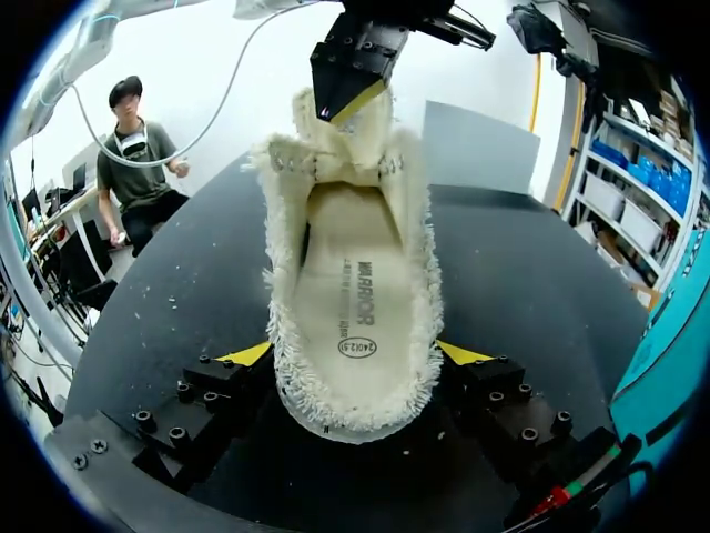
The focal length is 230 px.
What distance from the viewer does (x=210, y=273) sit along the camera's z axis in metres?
0.167

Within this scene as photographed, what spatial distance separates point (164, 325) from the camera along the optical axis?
0.120m

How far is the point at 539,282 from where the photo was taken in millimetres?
177

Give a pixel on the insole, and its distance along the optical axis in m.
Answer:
(356,295), 0.129 m

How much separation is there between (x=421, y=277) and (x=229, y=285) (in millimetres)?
137

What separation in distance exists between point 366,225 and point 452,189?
0.857ft

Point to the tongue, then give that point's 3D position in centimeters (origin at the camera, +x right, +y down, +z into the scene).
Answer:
(333, 150), at (-1.8, -8.9, 16.8)

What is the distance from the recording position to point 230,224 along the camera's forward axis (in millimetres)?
231

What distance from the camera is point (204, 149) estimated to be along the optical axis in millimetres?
1190

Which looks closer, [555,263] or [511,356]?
[511,356]

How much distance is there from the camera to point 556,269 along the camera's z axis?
0.195m

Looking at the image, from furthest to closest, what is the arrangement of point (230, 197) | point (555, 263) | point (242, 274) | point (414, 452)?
point (230, 197) → point (555, 263) → point (242, 274) → point (414, 452)

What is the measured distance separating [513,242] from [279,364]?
0.269m

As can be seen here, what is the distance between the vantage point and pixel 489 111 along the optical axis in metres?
1.292

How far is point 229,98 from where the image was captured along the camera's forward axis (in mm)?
1024

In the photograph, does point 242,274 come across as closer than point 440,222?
Yes

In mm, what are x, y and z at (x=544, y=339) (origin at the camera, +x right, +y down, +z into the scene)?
(139, 56, 126)

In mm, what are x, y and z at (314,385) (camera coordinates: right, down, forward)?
(-16, 47, 81)

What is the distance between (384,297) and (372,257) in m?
0.032
